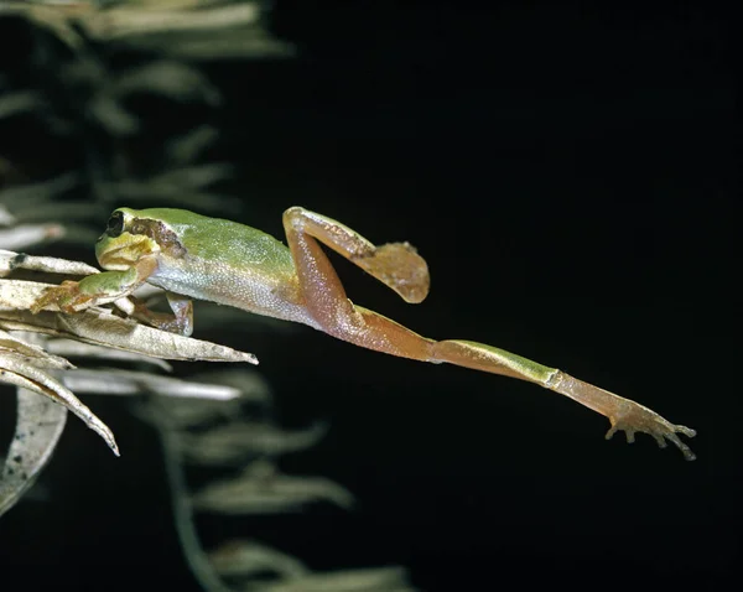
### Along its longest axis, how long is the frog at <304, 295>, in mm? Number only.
107

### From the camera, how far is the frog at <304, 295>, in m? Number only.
0.196

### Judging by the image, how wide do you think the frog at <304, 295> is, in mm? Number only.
18

